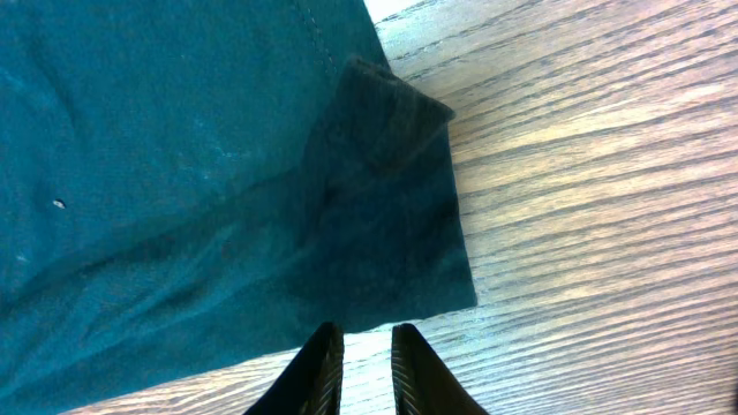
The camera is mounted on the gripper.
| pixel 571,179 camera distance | 13.6 centimeters |
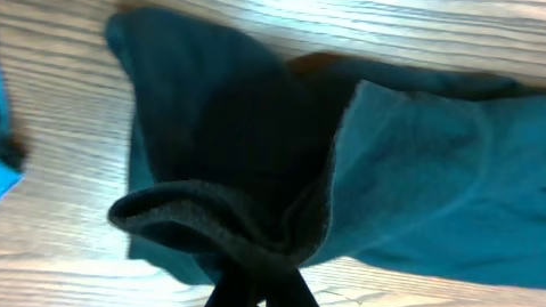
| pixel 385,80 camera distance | 22.2 centimeters |
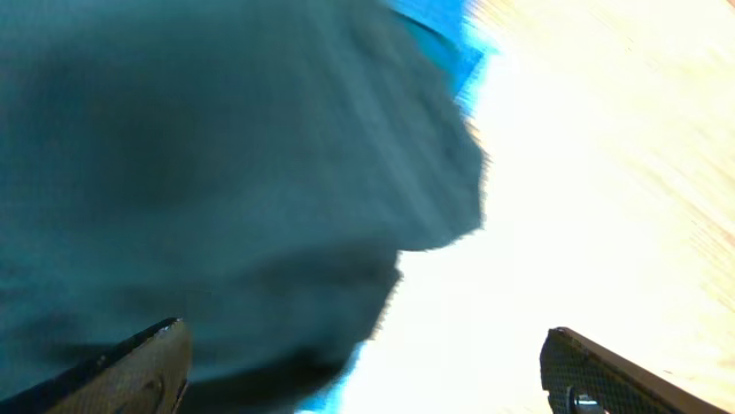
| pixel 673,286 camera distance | 30.4 centimeters |
